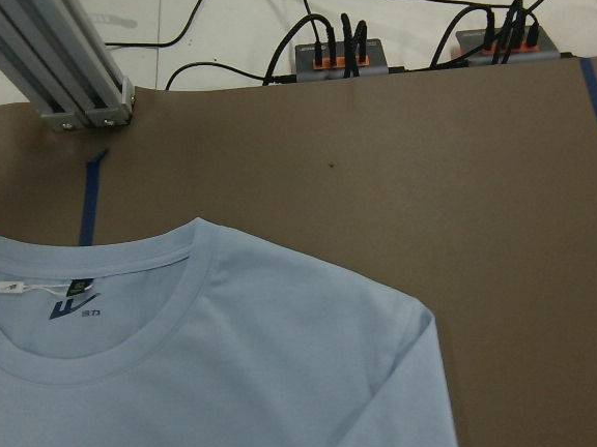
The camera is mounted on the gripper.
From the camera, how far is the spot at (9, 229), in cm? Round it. That's 36 centimeters.
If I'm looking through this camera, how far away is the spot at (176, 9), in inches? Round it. That's 22 inches.
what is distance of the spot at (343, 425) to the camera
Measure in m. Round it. About 0.31 meters.
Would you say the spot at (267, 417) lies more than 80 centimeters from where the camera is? no
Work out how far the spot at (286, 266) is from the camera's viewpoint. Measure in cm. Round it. Close to 34 centimeters.
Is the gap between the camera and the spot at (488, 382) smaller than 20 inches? yes
